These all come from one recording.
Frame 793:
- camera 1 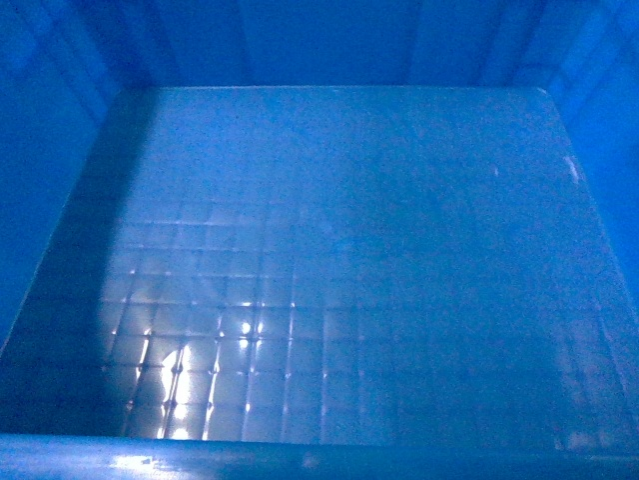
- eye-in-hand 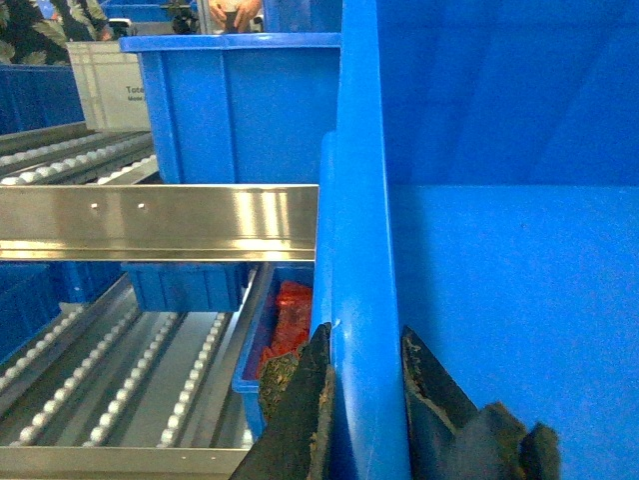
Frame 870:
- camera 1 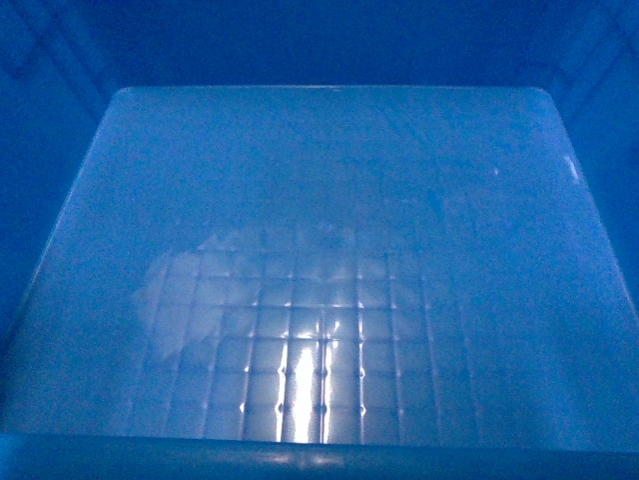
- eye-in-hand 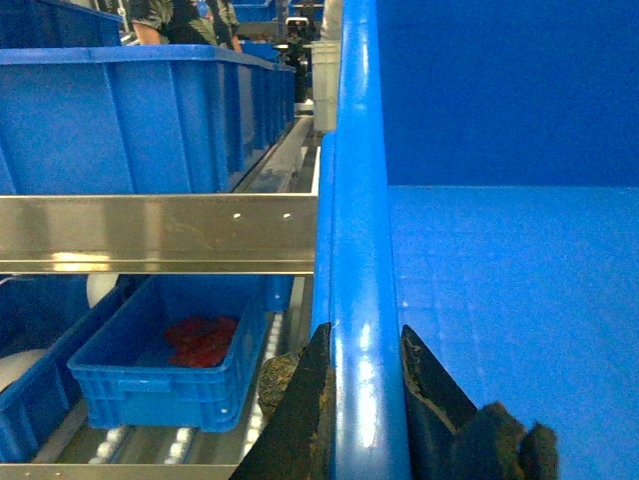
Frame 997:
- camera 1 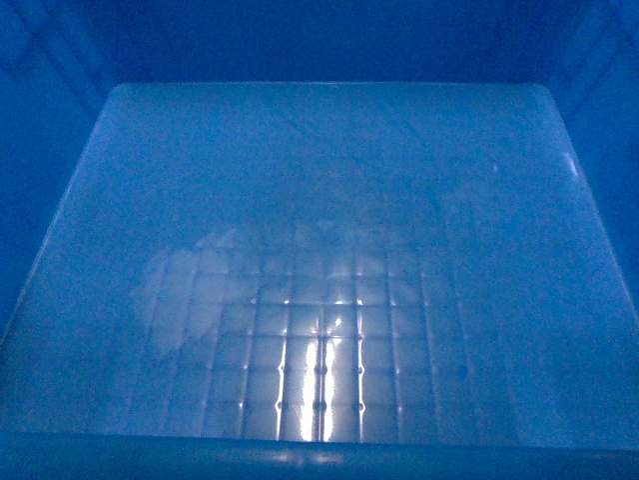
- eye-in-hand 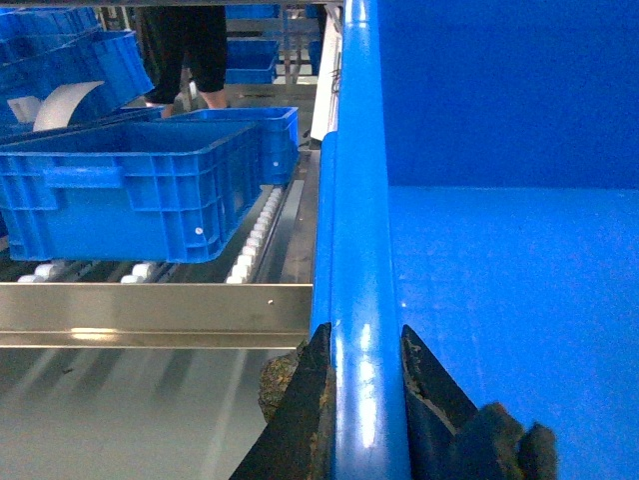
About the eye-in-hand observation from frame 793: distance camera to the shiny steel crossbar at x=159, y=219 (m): 0.469
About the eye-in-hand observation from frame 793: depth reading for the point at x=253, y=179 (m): 0.484
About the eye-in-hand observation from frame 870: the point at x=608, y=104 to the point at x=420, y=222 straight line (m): 0.134
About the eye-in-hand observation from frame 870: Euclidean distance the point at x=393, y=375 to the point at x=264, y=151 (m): 0.713
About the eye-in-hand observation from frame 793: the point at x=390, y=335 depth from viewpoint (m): 0.087
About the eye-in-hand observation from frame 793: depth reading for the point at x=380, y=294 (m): 0.092
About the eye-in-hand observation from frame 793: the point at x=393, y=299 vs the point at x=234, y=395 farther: point at x=234, y=395
